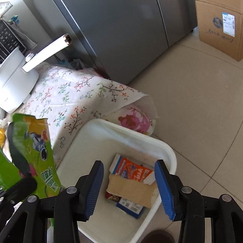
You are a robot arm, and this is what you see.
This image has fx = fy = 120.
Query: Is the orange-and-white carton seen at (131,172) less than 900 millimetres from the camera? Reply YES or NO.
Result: YES
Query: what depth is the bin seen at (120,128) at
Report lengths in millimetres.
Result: 263 millimetres
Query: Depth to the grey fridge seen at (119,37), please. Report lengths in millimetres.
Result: 462 millimetres
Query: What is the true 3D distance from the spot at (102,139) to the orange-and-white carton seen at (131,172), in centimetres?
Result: 15 centimetres
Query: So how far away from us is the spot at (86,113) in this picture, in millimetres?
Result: 268 millimetres
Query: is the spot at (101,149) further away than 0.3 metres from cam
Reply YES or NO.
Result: YES
